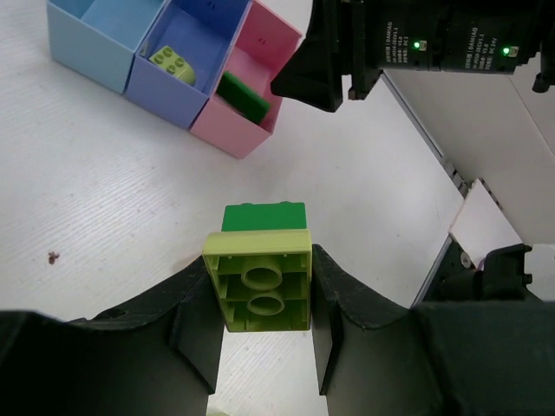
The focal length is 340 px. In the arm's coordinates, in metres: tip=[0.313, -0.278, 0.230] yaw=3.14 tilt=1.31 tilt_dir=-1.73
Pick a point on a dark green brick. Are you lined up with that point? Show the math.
Dark green brick: at (284, 216)
Where the gripper would land if lowered straight down: (266, 249)
Gap right in the image ≈ -0.006 m (measured parallel to the ground, though from here the point appears right of the landing spot)
Gap up in the image ≈ 0.006 m
Image right, in the arm's axes = (cos(yaw), sin(yaw)) = (cos(3.14), sin(3.14)) = (-1.000, 0.002)
Image up, in the arm's axes = (-sin(yaw), cos(yaw)) = (-0.002, -1.000)
Move = gap right × image right + gap up × image up = -0.006 × (-1.000, 0.002) + 0.006 × (-0.002, -1.000) = (0.006, -0.006) m
New position = tip + move = (0.313, -0.278) + (0.006, -0.006) = (0.319, -0.284) m
Length of the move = √(0.006² + (-0.006)²) = 0.008 m
Lined up (within 0.02 m)? 0.008 < 0.02, so yes
